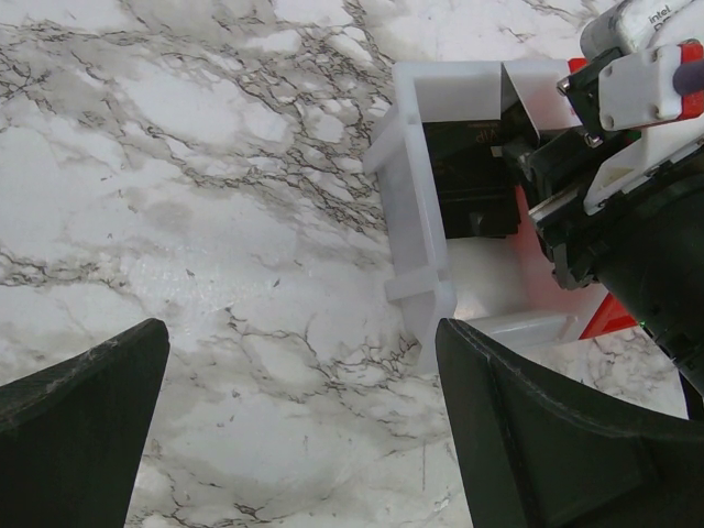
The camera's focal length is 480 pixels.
1. Left or right of the claw is the white bin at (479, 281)?
right
2. Going 7 centimetres along the direction the fingers point: short of the white bin still? Yes or no?
yes
